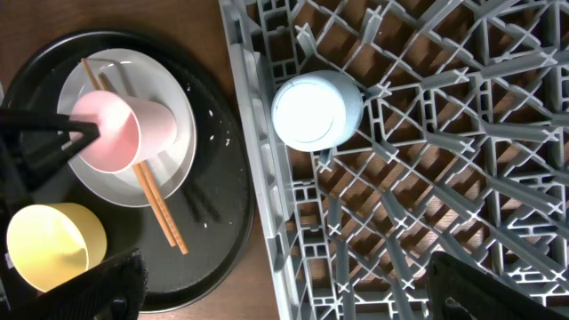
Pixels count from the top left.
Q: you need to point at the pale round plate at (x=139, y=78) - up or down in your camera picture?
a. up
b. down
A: a. up
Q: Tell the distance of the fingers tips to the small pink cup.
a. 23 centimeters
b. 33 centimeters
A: a. 23 centimeters
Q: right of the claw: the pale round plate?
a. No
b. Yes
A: a. No
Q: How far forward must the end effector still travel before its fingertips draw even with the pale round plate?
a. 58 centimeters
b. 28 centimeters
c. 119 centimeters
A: b. 28 centimeters
